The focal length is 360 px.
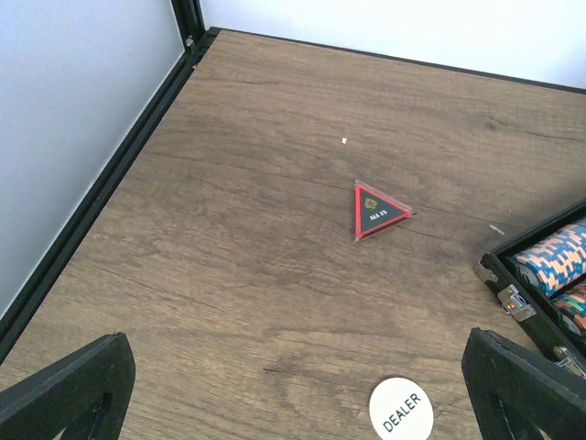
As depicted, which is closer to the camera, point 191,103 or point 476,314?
point 476,314

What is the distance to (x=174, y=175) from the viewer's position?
380mm

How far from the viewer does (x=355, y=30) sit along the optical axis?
0.494m

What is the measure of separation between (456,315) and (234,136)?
293 mm

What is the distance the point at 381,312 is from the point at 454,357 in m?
0.067

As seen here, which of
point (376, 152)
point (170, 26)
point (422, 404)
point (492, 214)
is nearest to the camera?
point (422, 404)

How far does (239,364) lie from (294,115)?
281 mm

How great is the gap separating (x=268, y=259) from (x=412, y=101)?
0.273 meters

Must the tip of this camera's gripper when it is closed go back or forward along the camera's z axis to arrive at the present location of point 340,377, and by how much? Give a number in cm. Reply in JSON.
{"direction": "forward", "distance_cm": 18.4}

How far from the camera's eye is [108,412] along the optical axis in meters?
0.083

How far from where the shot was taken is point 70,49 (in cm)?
36.2

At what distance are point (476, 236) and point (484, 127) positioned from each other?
0.152 m

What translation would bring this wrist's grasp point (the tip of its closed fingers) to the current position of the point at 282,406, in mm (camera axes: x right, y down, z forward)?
(-11, 103, 173)

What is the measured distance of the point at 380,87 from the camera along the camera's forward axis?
453 millimetres

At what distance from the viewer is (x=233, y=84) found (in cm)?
45.5

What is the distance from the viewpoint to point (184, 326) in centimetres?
29.8

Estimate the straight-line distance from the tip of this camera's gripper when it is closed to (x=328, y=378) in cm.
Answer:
20.4

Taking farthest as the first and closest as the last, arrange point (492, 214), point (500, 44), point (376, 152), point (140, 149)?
point (500, 44) → point (140, 149) → point (376, 152) → point (492, 214)

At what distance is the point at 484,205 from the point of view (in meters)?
0.362

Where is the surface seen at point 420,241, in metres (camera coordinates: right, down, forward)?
(0.118, 0.017, 0.341)

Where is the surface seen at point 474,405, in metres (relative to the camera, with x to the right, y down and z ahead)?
(0.045, 0.046, 0.090)

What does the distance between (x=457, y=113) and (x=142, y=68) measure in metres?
0.412

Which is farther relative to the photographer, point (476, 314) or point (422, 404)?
point (476, 314)

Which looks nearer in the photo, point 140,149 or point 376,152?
point 376,152

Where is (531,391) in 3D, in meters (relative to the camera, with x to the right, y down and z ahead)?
(0.045, 0.033, 0.069)

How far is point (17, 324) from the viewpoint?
0.326 m

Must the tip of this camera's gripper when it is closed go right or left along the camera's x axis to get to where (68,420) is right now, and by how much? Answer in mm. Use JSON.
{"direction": "left", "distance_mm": 45}
